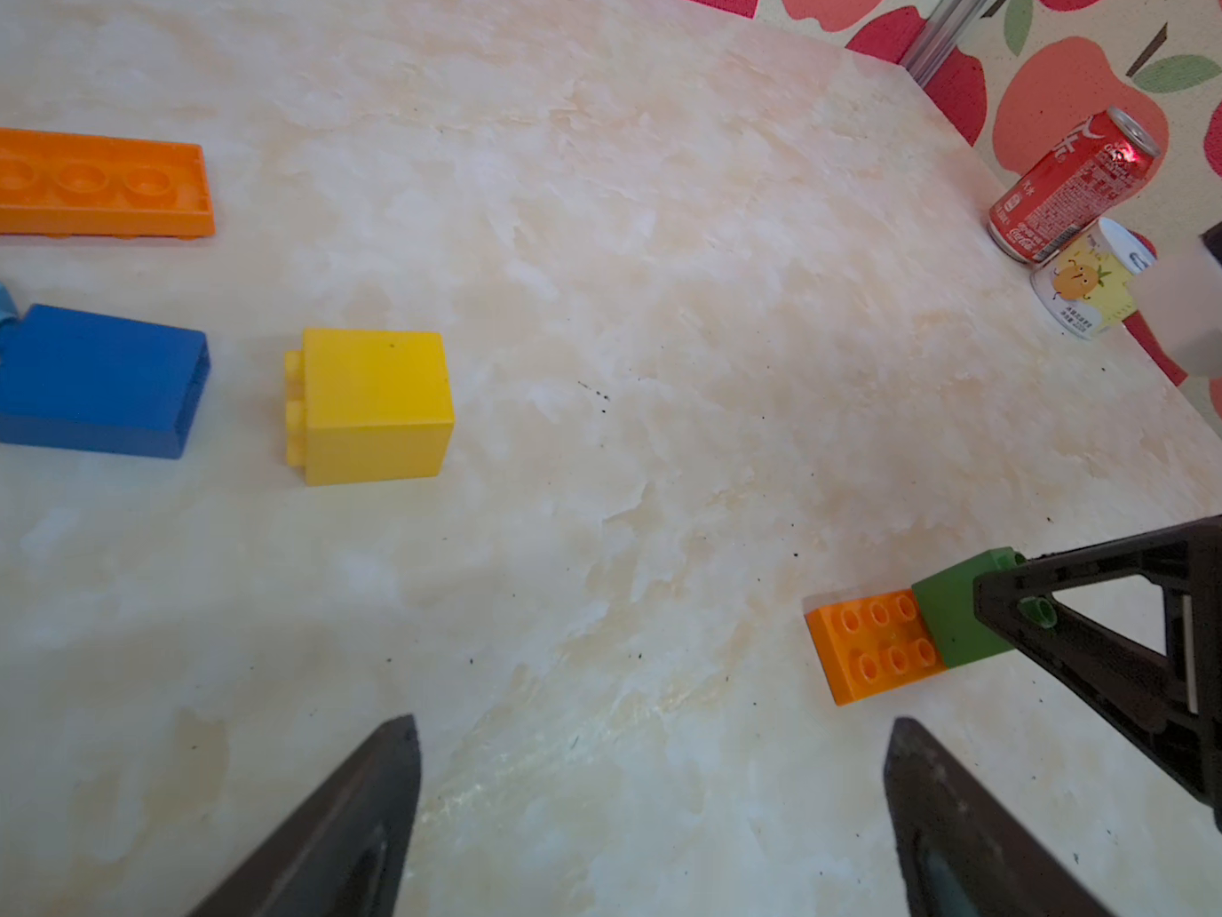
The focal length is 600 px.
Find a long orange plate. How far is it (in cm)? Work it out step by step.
Pixel: (70, 182)
Edge pixels: (66, 236), (74, 134)
Size in pixels = √((74 − 66)² + (236 − 134)²) = 102 px
Real size ≈ 3.3 cm
Depth = focal length × real size ÷ size in pixels = 600 × 3.3 ÷ 102 = 19.4 cm
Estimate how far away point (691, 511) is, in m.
0.235
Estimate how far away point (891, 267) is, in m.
0.425
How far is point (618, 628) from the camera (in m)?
0.197
